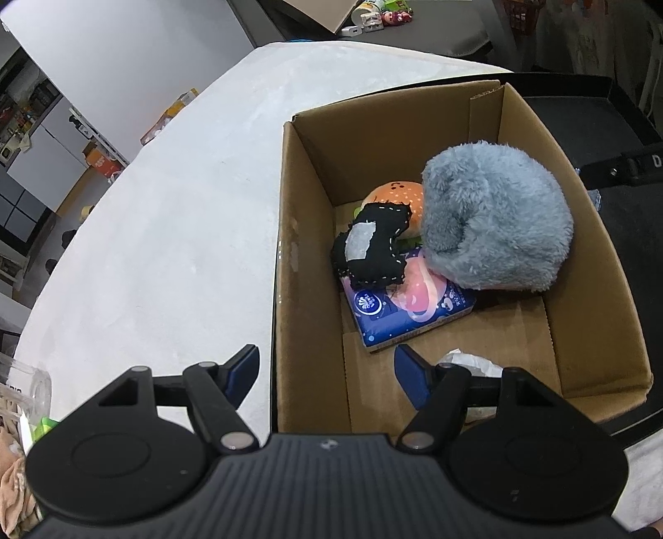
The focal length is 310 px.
- camera to the spot at <466, 58> distance pls
No need to be exact. Use a full sentence.
- The z-distance from the camera to the spot at <466, 58> is 365 millimetres.
- Tell me which of the white table seen at <166, 232> and the blue tissue pack seen at <410, 307> sits nearer to the lens. Use a full sentence.
- Measured from the camera, the closer of the white table seen at <166, 232> and the blue tissue pack seen at <410, 307> is the blue tissue pack.
- Hey, which is nearer the camera, the black stitched felt toy seen at <373, 249> or the grey-blue fluffy plush seen at <493, 220>? Use a full sentence.
- The nearer to the camera, of the black stitched felt toy seen at <373, 249> and the grey-blue fluffy plush seen at <493, 220>, is the grey-blue fluffy plush.
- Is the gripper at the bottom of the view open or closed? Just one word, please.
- Open
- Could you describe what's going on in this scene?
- A black gripper with blue-padded fingertips is poised over an open cardboard box on a white table. Inside the box are a fluffy grey-blue object, a black felt item with white stitching, a toy that looks like a burger, a blue and pink packet and a crumpled white item. A kitchen-like area is visible in the background on the left.
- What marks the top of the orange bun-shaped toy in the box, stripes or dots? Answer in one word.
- Dots
